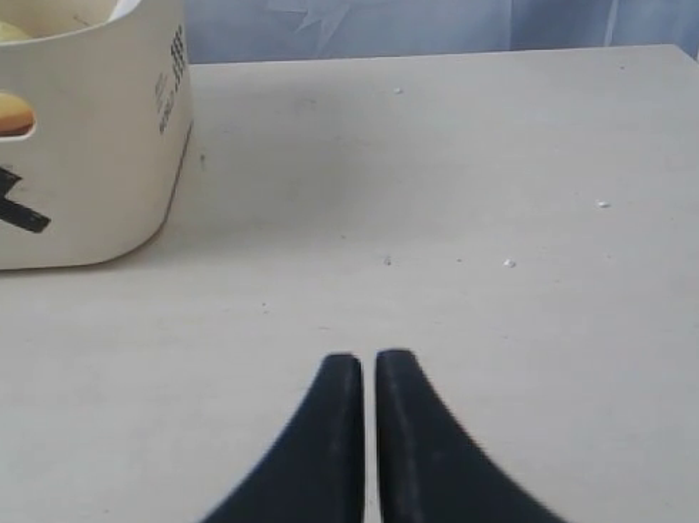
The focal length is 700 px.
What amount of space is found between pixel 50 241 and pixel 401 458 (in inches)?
14.26

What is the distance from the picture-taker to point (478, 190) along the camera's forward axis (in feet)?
1.578

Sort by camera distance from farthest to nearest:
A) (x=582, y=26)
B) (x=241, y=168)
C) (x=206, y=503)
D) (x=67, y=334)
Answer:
(x=582, y=26) → (x=241, y=168) → (x=67, y=334) → (x=206, y=503)

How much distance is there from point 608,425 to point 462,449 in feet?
0.892

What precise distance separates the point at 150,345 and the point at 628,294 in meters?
0.264

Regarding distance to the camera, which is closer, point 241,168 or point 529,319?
point 529,319

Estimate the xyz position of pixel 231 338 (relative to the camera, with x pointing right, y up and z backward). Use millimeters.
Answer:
(-62, -41, -378)

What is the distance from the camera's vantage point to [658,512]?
298mm

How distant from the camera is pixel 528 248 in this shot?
0.432 meters

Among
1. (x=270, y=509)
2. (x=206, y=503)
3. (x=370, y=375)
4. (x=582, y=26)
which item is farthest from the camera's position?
(x=582, y=26)

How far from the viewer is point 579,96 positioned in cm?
58.7

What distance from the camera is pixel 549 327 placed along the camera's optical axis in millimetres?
380

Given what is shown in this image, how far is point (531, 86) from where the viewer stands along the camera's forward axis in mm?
602

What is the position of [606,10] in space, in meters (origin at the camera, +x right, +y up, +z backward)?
(0.277, 0.270, -0.741)

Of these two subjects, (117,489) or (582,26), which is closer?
(117,489)

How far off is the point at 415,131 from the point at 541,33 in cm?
30.9

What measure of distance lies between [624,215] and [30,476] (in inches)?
14.42

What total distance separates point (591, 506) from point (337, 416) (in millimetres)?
243

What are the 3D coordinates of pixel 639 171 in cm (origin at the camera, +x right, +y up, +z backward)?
(20.6, 6.4, -49.4)

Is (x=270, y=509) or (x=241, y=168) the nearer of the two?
(x=270, y=509)

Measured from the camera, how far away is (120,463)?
0.322 meters

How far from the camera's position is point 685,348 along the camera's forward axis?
14.41 inches

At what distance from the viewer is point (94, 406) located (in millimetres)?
345
